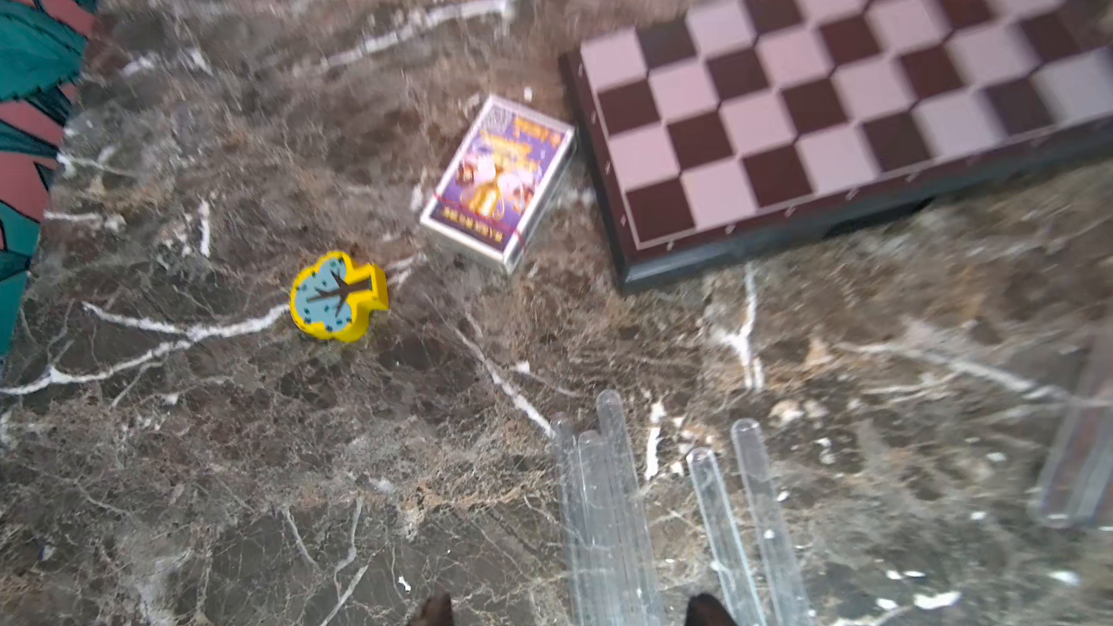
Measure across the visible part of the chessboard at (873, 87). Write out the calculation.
True size ≈ 27.5 cm
Edges: (592, 172), (1091, 22)
Size in pixels = sqrt((1091 - 592)^2 + (172 - 22)^2) = 521 px
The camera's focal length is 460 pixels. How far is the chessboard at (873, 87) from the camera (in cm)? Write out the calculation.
Depth = focal length * true size / size in pixels = 460 * 27.5 / 521 = 24.3 cm
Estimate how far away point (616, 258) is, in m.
0.247
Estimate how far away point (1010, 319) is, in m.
0.242
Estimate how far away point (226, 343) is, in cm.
28.7
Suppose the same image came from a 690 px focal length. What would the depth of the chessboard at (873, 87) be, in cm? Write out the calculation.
Depth = focal length * true size / size in pixels = 690 * 27.5 / 521 = 36.4 cm
